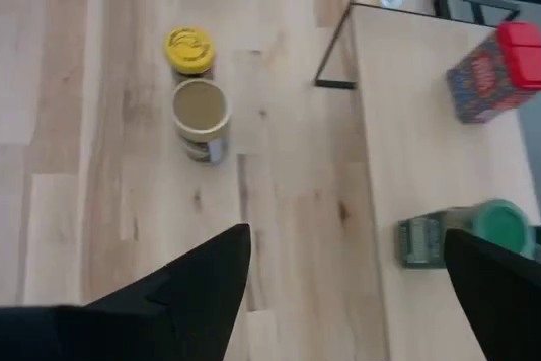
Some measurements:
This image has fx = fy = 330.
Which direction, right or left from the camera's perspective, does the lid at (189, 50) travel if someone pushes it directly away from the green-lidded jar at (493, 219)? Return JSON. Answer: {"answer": "left"}
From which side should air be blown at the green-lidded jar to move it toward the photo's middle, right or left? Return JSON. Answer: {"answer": "right"}
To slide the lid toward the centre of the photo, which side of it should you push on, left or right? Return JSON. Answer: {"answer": "left"}
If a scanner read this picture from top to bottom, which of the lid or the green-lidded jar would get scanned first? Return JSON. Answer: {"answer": "the lid"}
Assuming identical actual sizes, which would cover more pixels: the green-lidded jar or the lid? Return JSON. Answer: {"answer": "the green-lidded jar"}
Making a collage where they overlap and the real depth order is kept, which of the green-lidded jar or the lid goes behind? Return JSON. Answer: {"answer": "the lid"}
